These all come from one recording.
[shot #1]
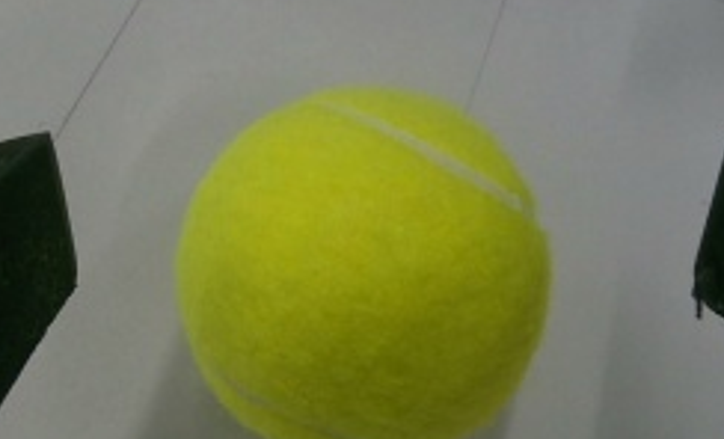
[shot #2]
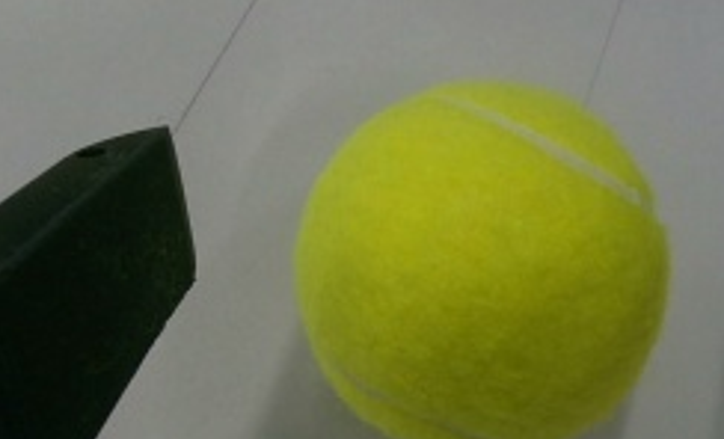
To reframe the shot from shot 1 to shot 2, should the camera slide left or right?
left

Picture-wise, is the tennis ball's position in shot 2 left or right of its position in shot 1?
right

